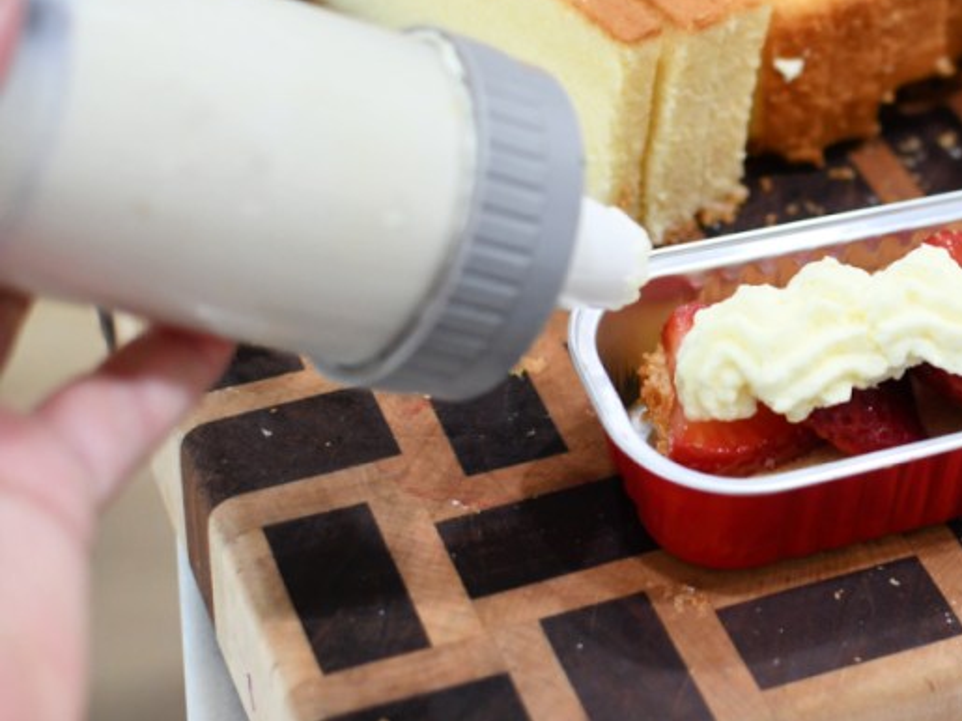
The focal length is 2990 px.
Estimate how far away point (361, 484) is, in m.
0.61
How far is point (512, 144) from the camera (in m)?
0.52
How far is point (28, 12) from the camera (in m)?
0.48
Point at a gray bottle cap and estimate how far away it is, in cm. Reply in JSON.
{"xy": [495, 240], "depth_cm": 52.0}
